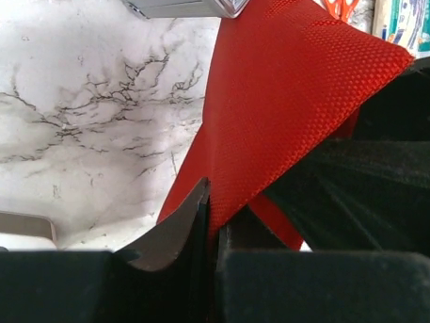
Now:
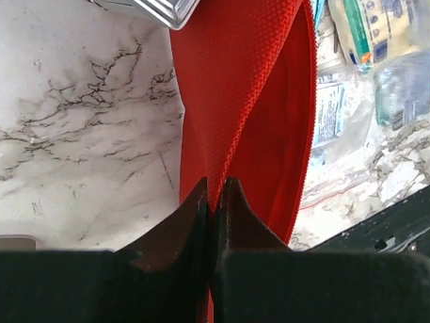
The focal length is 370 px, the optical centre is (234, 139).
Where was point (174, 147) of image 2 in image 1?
[184, 149]
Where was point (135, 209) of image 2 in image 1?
[144, 205]
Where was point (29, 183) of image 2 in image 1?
[54, 166]
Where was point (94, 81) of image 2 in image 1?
[125, 80]
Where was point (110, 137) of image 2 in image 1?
[131, 133]
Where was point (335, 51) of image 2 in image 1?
hidden
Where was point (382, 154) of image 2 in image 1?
hidden
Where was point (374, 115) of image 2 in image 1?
hidden
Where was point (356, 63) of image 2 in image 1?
hidden
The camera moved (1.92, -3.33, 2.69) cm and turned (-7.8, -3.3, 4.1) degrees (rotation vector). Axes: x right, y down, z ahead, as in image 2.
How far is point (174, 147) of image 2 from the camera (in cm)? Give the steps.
Match in image 1: (184, 149)
Lens distortion: small
With the camera's turn undone = (184, 149) rotated by (7.8, 3.3, -4.1) degrees = (204, 101)
Shift in y = 101 − 147 = -46 px
Pixels from centre = 101 − 139 = -38 px
Depth = (focal length × move down − pixels from centre × move ahead) / shift = (370 × (-3.33) − (-38) × 2.69) / (-46) = (-1232.1 − (-102.22)) / (-46) = -1129.88 / (-46) = 24.6 cm
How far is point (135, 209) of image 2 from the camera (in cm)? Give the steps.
Match in image 1: (144, 205)
Lens distortion: small
With the camera's turn undone = (144, 205) rotated by (7.8, 3.3, -4.1) degrees = (171, 159)
Shift in y = 159 − 209 = -50 px
Pixels from centre = 159 − 139 = 20 px
Depth = (focal length × move down − pixels from centre × move ahead) / shift = (370 × (-3.33) − 20 × 2.69) / (-50) = (-1232.1 − 53.8) / (-50) = -1285.9 / (-50) = 25.7 cm
